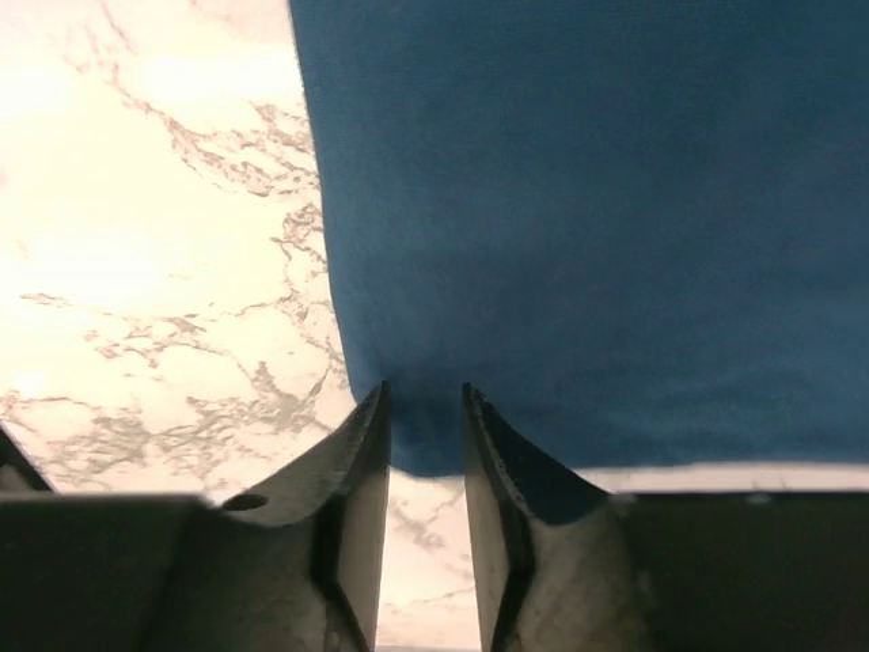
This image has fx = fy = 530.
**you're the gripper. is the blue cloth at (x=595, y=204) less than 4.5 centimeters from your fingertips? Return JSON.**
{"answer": false}

